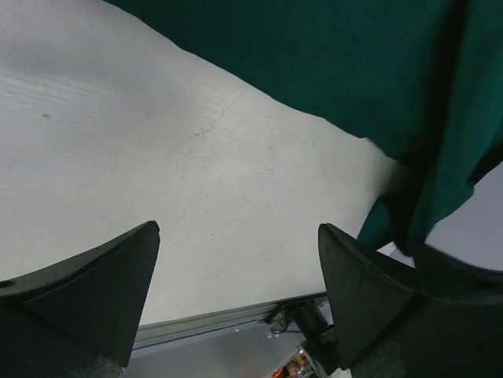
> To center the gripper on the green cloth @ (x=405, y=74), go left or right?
Right
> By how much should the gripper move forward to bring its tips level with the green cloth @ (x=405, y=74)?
About 178 millimetres
